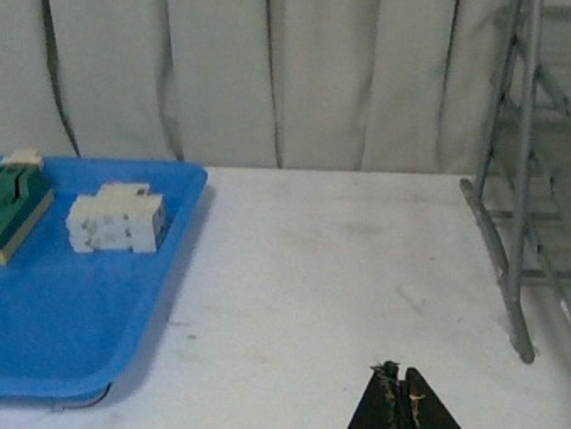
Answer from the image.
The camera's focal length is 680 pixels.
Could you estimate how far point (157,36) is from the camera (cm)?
around 67.3 centimetres

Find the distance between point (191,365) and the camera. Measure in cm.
around 48.8 centimetres

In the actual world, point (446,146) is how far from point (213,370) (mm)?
around 376 millimetres

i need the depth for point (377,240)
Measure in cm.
around 63.9 centimetres

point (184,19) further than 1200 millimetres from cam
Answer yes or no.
no

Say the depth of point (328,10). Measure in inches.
around 25.5 inches

